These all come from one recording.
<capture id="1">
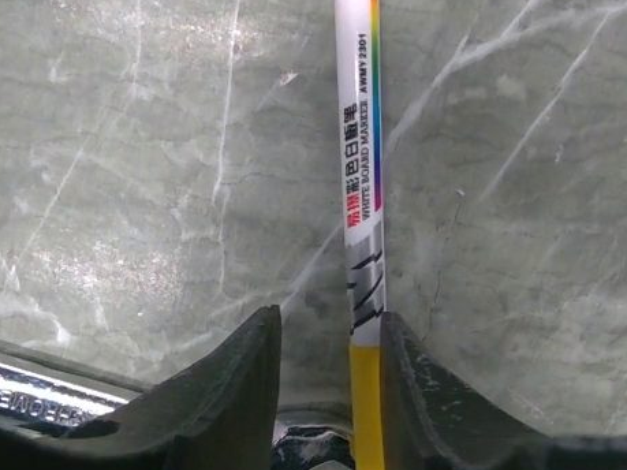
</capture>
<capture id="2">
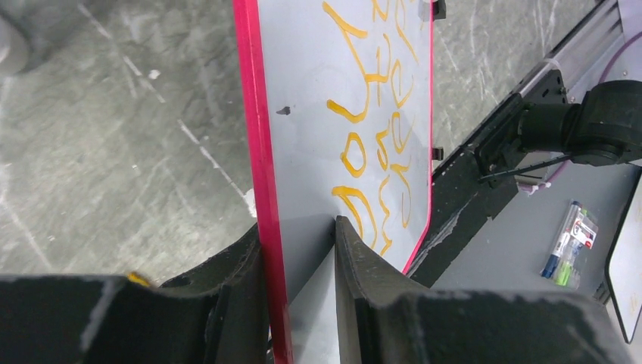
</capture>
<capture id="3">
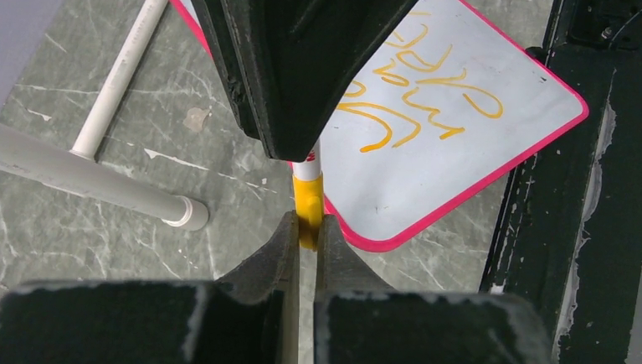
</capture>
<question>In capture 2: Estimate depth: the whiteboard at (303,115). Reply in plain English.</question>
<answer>The depth of the whiteboard at (303,115) is 114 millimetres.</answer>
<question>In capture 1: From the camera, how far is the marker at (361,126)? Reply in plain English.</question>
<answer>The z-distance from the camera to the marker at (361,126) is 150 millimetres.</answer>
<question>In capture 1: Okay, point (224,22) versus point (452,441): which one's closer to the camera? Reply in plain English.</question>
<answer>Of point (224,22) and point (452,441), the shallower in depth is point (452,441).</answer>
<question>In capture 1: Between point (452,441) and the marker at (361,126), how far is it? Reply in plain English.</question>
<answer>The real-world distance between the marker at (361,126) and point (452,441) is approximately 96 millimetres.</answer>
